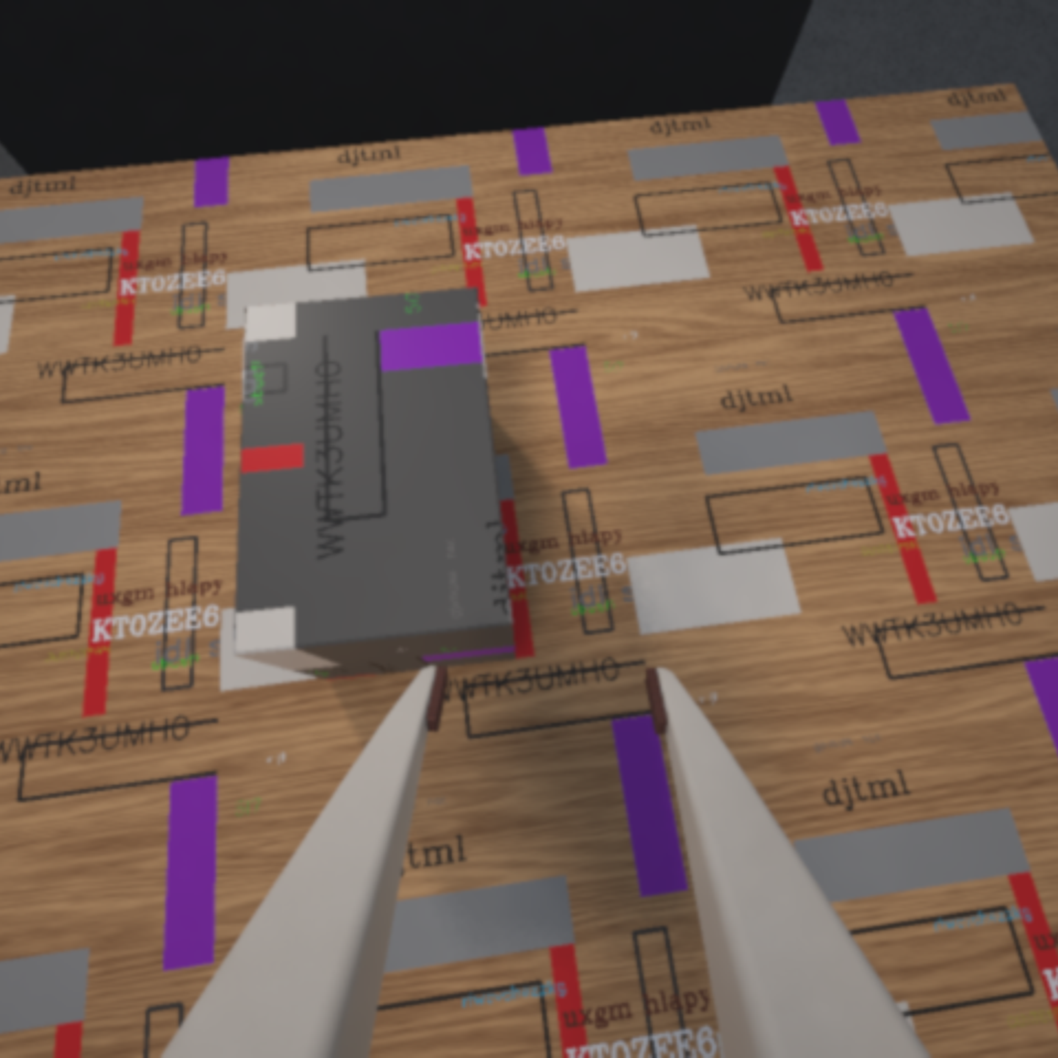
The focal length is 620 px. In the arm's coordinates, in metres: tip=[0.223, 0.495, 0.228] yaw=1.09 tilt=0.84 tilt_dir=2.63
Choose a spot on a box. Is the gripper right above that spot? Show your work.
Box: at (369, 488)
Where the gripper would land if lowered straight down: (534, 702)
Offset right in the image: about -0.052 m
Offset up in the image: about 0.059 m
Image right, in the arm's axes = (cos(yaw), sin(yaw)) = (cos(1.09), sin(1.09)) = (0.462, 0.887)
Image up, in the arm's axes = (-sin(yaw), cos(yaw)) = (-0.887, 0.462)
Move = offset right * image right + offset up * image up = -0.052 * (0.462, 0.887) + 0.059 * (-0.887, 0.462) = (-0.076, -0.019) m
New position = tip + move = (0.223, 0.495) + (-0.076, -0.019) = (0.147, 0.476) m
Distance to move = sqrt((-0.076)^2 + (-0.019)^2) = 0.078 m
Lined up (within 0.02 m)? 0.078 >= 0.02, so no
